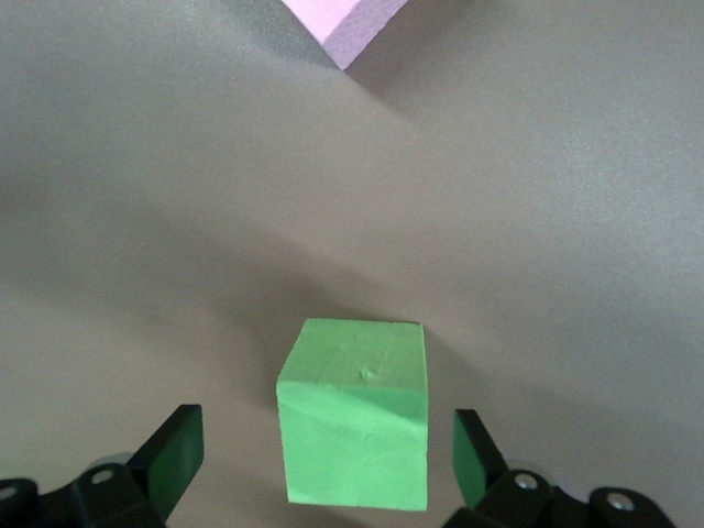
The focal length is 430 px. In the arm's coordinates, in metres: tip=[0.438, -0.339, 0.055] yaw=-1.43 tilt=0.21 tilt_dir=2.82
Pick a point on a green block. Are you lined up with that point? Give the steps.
Green block: pixel (354, 418)
Going straight down, the gripper lands at: (330, 423)
Gap right in the image ≈ 0.009 m
Gap up in the image ≈ 0.003 m
Image right, in the arm's axes = (cos(yaw), sin(yaw)) = (cos(-1.43), sin(-1.43)) = (0.140, -0.990)
Image up, in the arm's axes = (-sin(yaw), cos(yaw)) = (0.990, 0.140)
Move = gap right · image right + gap up · image up = 0.009 · (0.140, -0.990) + 0.003 · (0.990, 0.140) = (0.004, -0.008) m
Target = tip + move = (0.438, -0.339) + (0.004, -0.008) = (0.442, -0.347) m
Distance to move = √(0.004² + (-0.008)²) = 0.009 m
Lined up (within 0.02 m)? 0.009 < 0.02, so yes
